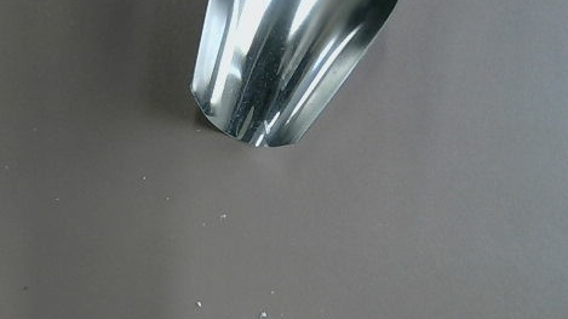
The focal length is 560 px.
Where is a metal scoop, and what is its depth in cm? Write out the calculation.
Position in the image: (298, 17)
Edges: (209, 0), (374, 37)
Size in pixels = √((374 - 209)² + (37 - 0)²) = 169 px
True size ≈ 9.3 cm
Distance = focal length · true size / size in pixels = 560 · 9.3 / 169 = 30.8 cm
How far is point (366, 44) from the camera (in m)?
0.311
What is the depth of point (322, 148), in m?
0.336
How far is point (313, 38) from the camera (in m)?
0.313
